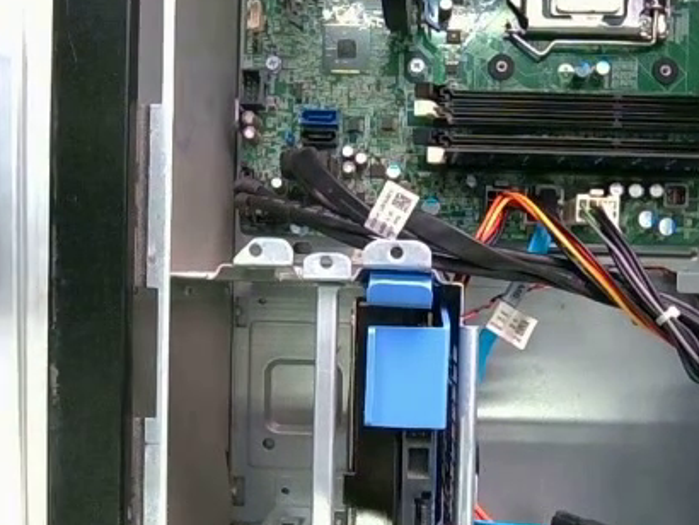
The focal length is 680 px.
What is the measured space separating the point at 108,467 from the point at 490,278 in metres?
0.169

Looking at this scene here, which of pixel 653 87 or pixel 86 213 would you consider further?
pixel 653 87

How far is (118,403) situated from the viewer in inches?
6.28

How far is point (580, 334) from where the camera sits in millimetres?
320

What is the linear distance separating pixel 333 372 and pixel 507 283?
0.123 metres

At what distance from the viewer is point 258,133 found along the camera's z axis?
314mm

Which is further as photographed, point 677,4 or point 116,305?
point 677,4

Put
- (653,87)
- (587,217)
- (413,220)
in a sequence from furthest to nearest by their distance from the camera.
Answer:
(653,87)
(587,217)
(413,220)

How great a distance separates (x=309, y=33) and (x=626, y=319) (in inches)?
7.96

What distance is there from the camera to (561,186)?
0.302 m

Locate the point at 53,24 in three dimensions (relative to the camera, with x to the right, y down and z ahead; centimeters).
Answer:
(-6.9, -5.5, 16.4)

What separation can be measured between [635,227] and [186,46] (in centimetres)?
20.5

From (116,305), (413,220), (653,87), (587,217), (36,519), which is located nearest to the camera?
(116,305)

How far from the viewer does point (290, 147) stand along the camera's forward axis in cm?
31.7

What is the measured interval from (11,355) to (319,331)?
23.5cm

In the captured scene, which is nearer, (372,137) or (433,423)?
(433,423)

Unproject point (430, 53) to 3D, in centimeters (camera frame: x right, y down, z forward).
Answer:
(3.8, -9.5, 31.5)

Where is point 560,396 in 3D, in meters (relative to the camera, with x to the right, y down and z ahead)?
(0.103, 0.065, 0.320)

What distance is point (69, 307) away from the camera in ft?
0.527

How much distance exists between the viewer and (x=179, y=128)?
232mm

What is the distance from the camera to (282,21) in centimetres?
32.0

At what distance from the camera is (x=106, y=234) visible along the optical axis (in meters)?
0.161

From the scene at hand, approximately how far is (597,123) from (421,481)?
0.644 ft
